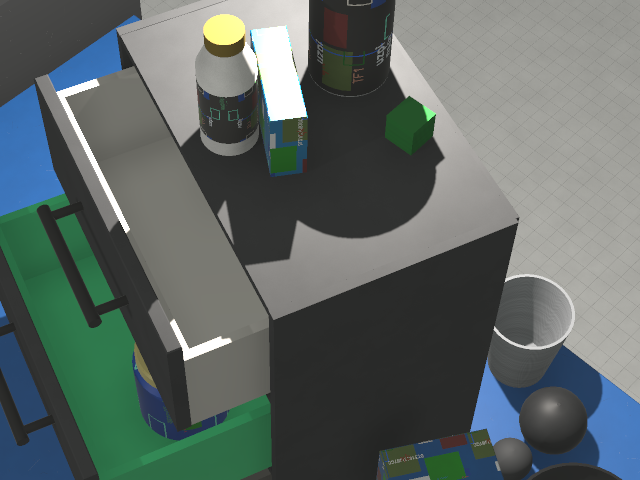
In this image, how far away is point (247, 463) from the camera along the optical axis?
120.9 cm

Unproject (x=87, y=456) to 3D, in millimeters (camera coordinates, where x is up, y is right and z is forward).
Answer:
(-169, -182, 1103)

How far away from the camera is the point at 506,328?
1463mm

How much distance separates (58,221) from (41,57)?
0.417m

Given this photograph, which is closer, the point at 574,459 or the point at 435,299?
the point at 435,299

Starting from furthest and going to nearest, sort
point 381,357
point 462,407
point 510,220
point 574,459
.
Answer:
point 574,459, point 462,407, point 381,357, point 510,220

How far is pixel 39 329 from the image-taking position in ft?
3.919

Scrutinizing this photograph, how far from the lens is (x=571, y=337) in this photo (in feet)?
8.230

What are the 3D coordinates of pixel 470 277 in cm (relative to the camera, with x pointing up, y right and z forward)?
(-2.9, 11.7, 109.5)

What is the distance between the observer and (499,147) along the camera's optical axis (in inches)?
108.33

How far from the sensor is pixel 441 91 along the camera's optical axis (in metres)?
2.831

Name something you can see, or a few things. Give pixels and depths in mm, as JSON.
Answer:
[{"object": "box", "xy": [280, 102], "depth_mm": 1037}, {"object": "cube", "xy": [410, 125], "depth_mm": 1078}]

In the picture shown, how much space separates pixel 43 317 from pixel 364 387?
0.335 metres

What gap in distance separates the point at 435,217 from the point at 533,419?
378 mm

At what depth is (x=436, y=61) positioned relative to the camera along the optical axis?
287.6cm

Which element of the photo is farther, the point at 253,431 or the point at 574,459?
the point at 574,459

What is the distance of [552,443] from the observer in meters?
1.362

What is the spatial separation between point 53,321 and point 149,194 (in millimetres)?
172
